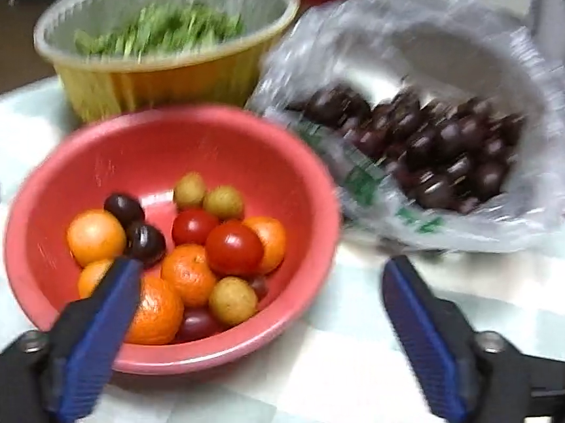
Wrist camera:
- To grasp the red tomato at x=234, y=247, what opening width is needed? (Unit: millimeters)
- 32 mm
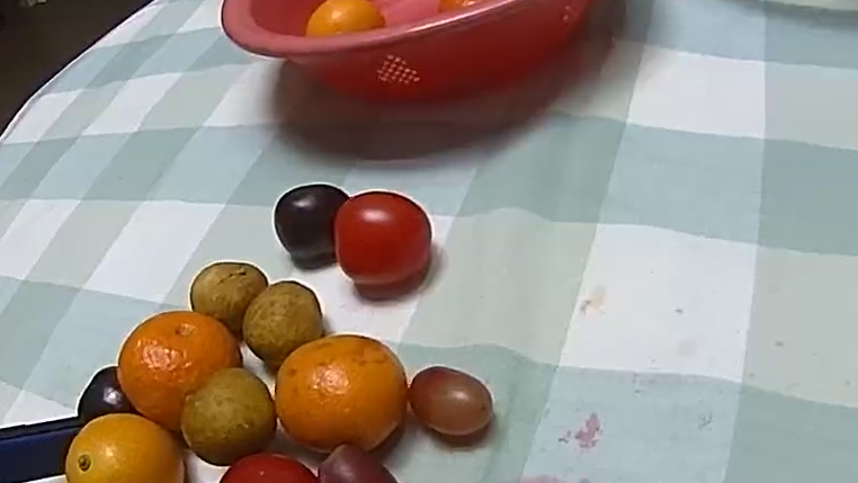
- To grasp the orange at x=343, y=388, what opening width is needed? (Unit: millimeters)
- 36 mm
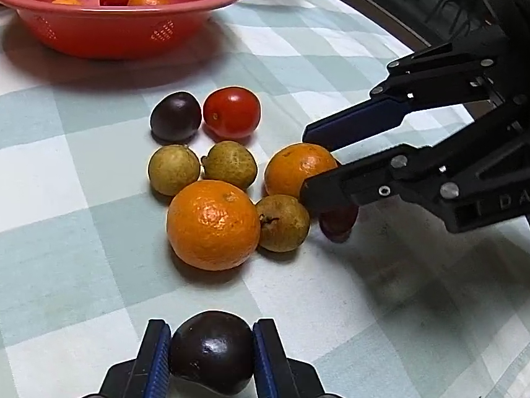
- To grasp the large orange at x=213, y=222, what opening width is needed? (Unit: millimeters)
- 38 mm
